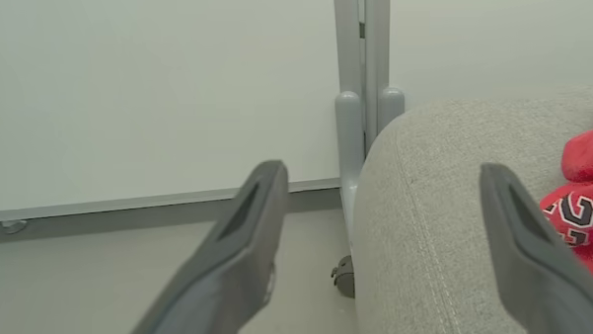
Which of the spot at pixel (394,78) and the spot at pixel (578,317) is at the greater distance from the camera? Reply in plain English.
The spot at pixel (394,78) lies farther out.
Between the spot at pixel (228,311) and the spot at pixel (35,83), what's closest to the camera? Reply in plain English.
The nearer one is the spot at pixel (228,311).
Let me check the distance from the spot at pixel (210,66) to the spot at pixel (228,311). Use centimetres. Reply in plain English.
65.8 centimeters
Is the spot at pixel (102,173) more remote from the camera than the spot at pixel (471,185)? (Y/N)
Y
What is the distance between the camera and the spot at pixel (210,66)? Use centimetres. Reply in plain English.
Roughly 71.0 centimeters from the viewpoint.
